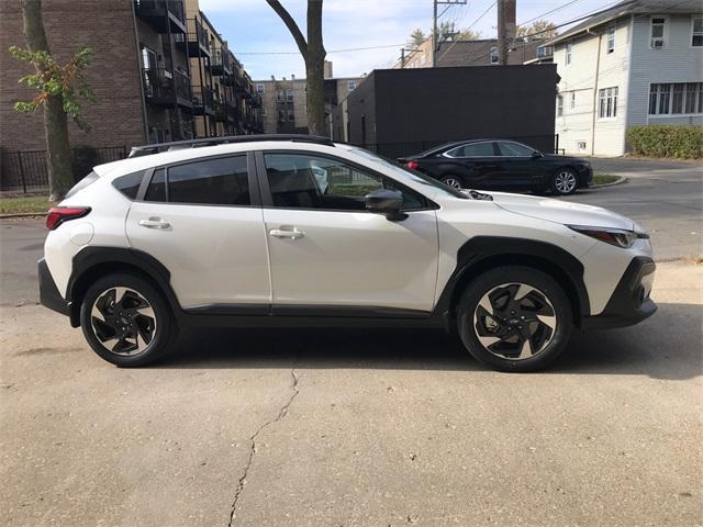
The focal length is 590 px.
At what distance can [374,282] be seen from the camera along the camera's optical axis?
419 cm

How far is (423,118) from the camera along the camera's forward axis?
2359cm

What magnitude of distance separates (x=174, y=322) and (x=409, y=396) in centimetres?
189

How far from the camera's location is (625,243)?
4.09 m

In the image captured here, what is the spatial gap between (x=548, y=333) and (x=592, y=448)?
1.06 meters

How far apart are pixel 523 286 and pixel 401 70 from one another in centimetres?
2052

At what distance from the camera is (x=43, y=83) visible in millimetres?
15188

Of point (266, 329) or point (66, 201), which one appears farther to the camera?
point (266, 329)

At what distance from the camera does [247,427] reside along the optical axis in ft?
11.5

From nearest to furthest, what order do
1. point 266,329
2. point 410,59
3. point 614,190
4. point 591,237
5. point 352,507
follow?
point 352,507, point 591,237, point 266,329, point 614,190, point 410,59

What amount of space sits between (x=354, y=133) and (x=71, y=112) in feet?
64.2

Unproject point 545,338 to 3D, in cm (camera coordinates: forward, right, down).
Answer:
(412, 136, 53)

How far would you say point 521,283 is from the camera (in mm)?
4059

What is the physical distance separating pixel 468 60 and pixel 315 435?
59.4 meters

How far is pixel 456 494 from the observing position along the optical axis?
2.81 meters

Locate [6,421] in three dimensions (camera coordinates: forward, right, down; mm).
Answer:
(3732, -2190, 999)

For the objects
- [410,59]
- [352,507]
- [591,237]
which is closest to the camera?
[352,507]

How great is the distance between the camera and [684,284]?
6.40 m

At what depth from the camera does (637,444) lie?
3.22 metres

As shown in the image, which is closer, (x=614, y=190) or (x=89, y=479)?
(x=89, y=479)

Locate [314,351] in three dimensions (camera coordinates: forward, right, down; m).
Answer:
(4.77, -0.30, 0.72)

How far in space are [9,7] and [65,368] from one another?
74.4ft
